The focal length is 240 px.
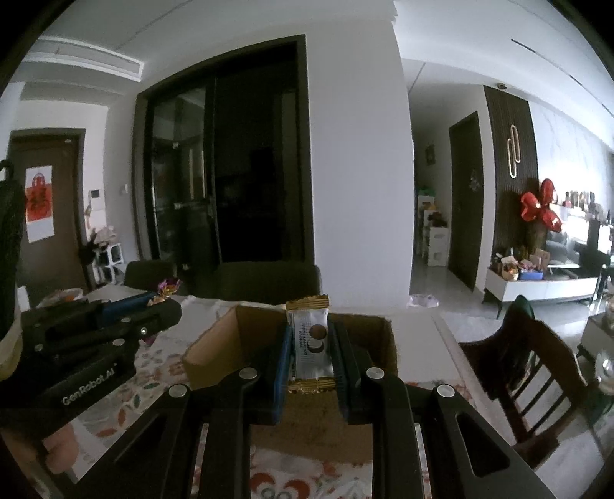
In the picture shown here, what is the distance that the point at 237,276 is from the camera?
0.749 metres

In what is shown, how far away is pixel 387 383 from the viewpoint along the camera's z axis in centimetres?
7.1

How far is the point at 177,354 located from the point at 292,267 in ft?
1.378

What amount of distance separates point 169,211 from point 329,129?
139.1 centimetres

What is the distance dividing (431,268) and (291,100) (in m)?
2.914

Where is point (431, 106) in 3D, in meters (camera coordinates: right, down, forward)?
(1.698, -2.206, 2.454)

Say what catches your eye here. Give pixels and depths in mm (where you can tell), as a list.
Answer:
- wooden chair [537, 369]
- white-and-gold cookie packet [309, 342]: 115 mm
- bowl [61, 296]

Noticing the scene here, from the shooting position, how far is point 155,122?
1.433m

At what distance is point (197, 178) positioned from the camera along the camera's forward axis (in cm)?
153.7

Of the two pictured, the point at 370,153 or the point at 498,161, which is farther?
the point at 498,161

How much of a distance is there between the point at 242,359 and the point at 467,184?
3.151 meters

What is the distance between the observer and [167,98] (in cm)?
136.5

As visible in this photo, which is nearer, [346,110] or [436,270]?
[346,110]

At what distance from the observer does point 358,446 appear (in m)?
0.199

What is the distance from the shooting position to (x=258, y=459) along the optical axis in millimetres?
228

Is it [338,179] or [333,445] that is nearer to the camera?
[333,445]

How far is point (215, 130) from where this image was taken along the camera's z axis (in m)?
1.423

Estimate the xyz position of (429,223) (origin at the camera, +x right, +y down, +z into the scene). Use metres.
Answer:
(1.828, -0.620, 3.286)
